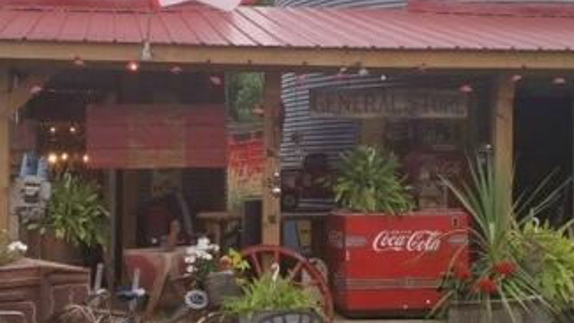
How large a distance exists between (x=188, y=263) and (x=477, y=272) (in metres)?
2.49

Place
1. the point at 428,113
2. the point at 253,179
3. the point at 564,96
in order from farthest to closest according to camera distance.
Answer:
1. the point at 253,179
2. the point at 564,96
3. the point at 428,113

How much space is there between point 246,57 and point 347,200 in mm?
1769

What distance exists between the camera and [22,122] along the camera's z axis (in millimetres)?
9052

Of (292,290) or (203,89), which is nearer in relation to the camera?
(292,290)

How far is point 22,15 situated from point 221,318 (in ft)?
12.7

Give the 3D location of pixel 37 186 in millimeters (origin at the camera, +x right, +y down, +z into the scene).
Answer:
(-2307, 229, 8257)

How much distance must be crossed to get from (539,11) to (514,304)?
213 inches

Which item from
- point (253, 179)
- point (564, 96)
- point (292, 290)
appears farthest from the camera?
point (253, 179)

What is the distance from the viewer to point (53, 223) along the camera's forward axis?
850 cm

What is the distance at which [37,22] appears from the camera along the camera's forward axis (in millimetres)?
8612

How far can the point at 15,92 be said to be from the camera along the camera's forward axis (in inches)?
303

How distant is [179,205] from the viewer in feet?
33.3

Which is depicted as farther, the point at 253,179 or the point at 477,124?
the point at 253,179

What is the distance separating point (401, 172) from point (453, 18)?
195cm

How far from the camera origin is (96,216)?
28.5ft

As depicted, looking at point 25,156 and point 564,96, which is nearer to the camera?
point 25,156

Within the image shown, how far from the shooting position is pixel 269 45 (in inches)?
313

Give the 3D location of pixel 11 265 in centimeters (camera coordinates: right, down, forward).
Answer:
(-189, 71, 610)

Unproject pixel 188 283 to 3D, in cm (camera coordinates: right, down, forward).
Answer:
(-89, 110, 812)

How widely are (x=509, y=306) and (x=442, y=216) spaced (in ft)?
5.42

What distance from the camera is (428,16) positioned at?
11.0 m

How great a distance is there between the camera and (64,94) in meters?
10.5
